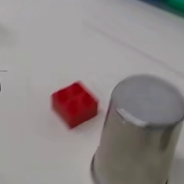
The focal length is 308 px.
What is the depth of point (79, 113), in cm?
26.6
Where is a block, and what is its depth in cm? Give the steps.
Location: (75, 102)
Edges: (65, 87), (84, 122)
Span in pixels = √((84 − 65)² + (122 − 87)²) = 40 px
Actual span ≈ 3.5 cm
Distance from the camera = focal length × actual span / span in pixels = 308 × 3.5 / 40 = 26.9 cm
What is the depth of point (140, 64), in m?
0.35
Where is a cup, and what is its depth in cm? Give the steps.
Location: (137, 137)
Edges: (102, 130), (174, 150)
Span in pixels = √((174 − 102)² + (150 − 130)²) = 75 px
Actual span ≈ 4.9 cm
Distance from the camera = focal length × actual span / span in pixels = 308 × 4.9 / 75 = 20.1 cm
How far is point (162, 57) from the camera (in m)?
0.36
